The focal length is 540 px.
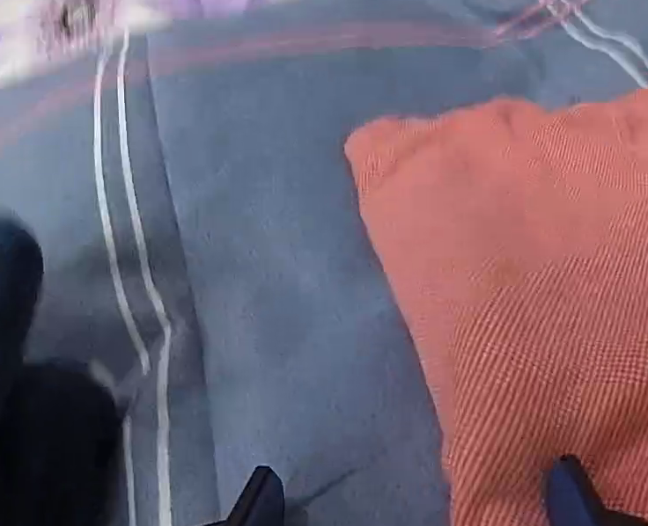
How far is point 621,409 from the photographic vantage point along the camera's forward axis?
4.23 inches

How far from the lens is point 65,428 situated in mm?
163

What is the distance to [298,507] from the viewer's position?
122 millimetres

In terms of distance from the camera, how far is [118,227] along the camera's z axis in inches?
9.45

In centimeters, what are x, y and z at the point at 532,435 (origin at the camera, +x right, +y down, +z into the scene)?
(4.5, 3.7, 10.8)

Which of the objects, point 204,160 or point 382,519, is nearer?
point 382,519

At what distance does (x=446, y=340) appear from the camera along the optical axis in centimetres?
13.4

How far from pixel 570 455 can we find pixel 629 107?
0.634 feet

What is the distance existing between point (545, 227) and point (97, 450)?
6.44 inches

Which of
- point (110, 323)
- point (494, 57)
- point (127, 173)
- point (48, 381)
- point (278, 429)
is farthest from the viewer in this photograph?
point (494, 57)

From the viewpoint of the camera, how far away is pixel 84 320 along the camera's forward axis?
21.1 centimetres

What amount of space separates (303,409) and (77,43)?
20.77 inches

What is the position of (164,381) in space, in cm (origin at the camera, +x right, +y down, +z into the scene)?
(-5.8, 4.0, 18.5)

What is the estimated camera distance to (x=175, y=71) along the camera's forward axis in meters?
0.288

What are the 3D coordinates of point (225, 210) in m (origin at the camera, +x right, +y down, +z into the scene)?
(-0.046, -0.025, 0.249)

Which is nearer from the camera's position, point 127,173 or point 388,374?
point 388,374

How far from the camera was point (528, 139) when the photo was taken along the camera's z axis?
0.208 meters

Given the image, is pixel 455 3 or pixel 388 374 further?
pixel 455 3

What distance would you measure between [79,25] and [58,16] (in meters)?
0.033

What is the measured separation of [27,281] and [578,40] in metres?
0.335

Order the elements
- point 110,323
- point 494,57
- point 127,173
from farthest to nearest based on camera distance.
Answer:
point 494,57 → point 127,173 → point 110,323

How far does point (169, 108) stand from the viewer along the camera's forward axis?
27.3 cm

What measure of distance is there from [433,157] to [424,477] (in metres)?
0.130
